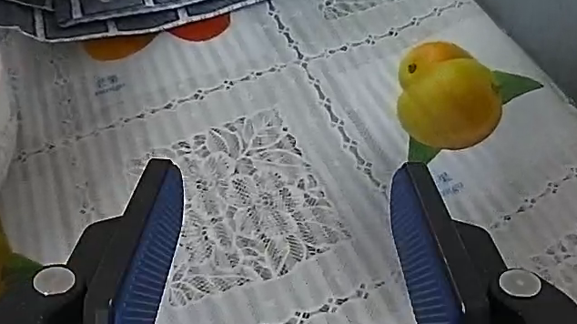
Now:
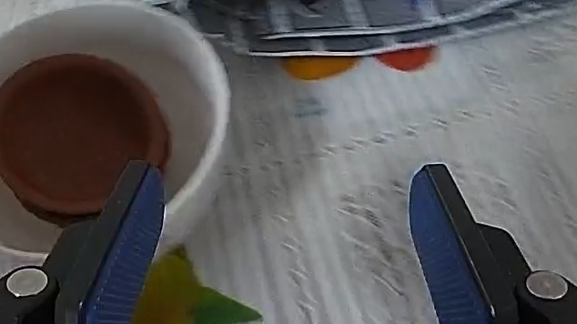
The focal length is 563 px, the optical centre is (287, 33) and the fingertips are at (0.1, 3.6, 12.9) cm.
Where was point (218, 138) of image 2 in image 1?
out of view
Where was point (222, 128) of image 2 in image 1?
out of view
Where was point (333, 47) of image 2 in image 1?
[127, 27]
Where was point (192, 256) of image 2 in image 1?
[5, 227]
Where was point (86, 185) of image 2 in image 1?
out of view
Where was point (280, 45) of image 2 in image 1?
[77, 30]
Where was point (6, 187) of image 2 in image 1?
out of view
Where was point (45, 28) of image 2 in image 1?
out of view
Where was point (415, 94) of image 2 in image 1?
[207, 60]
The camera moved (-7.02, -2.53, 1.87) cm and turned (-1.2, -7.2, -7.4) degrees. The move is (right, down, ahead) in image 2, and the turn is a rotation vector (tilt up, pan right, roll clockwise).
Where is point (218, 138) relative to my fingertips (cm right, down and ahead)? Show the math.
Same point in image 1: out of view, so can't triangulate
Estimated depth: about 19.4 cm
Right of the camera = (x - centre x) * depth / focal length = (218 - 287) * 19.4 / 563 = -2.4 cm
Down from the camera = (y - centre y) * depth / focal length = (138 - 33) * 19.4 / 563 = 3.6 cm
From the fingertips = (right, down, depth) - fingertips = (-2.4, 3.6, 19.4) - (0.1, 3.6, 12.9) = (-2.5, 0.0, 6.5) cm
Would closing now pinch that exact spot? no
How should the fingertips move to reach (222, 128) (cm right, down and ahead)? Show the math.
Same point in image 1: out of view, so can't triangulate
Estimated depth: about 19.6 cm
Right of the camera = (x - centre x) * depth / focal length = (222 - 287) * 19.6 / 563 = -2.3 cm
Down from the camera = (y - centre y) * depth / focal length = (128 - 33) * 19.6 / 563 = 3.3 cm
From the fingertips = (right, down, depth) - fingertips = (-2.3, 3.3, 19.6) - (0.1, 3.6, 12.9) = (-2.4, -0.3, 6.7) cm
Would closing now pinch that exact spot? no
